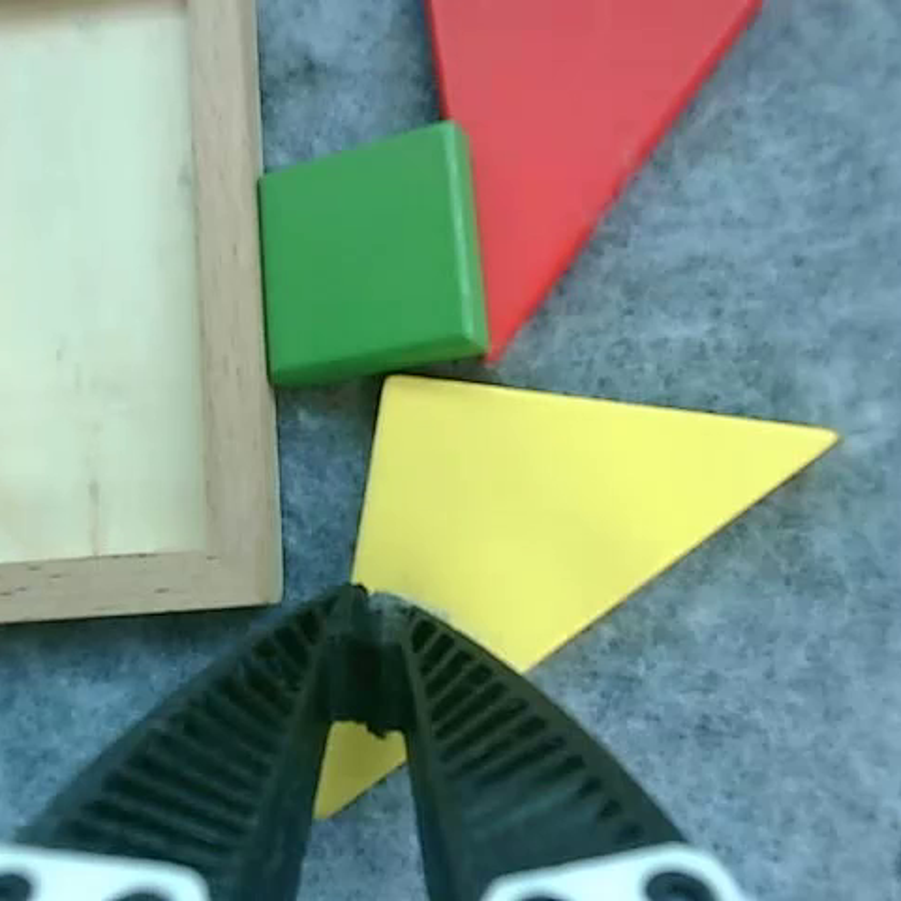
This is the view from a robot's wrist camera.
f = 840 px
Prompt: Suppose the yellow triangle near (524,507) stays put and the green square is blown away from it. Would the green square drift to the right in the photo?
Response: No

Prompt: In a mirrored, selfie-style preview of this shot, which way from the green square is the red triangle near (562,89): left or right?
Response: Left

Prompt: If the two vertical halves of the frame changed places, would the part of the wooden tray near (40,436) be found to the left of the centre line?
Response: No

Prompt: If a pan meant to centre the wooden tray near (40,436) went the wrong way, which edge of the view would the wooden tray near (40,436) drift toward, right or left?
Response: Left

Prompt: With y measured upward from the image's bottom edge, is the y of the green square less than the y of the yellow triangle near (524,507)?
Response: No

